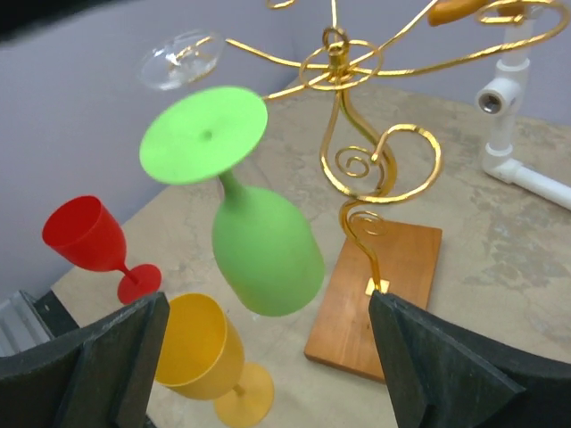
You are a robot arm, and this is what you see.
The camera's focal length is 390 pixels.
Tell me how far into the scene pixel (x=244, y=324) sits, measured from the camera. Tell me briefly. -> 513 mm, roughly.
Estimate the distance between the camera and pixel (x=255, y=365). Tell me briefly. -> About 469 mm.
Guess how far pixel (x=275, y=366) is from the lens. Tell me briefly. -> About 465 mm.
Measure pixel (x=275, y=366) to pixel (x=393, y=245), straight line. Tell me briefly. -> Around 217 mm, point to point.
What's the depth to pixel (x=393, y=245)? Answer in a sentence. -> The depth is 516 mm.
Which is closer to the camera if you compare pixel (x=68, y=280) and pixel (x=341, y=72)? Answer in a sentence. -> It's pixel (x=341, y=72).
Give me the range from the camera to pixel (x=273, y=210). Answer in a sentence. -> That's 260 mm.
